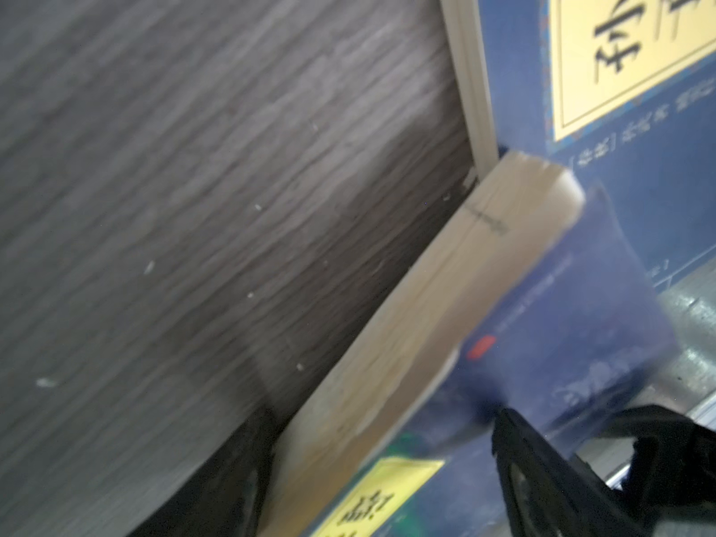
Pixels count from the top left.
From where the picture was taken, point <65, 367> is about 76 mm away.
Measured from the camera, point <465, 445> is 100 mm away.
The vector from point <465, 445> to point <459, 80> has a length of 103 mm.
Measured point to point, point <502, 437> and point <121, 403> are 101 mm apart.
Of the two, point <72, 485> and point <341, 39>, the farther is point <72, 485>.
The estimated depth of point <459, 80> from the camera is 68 mm.
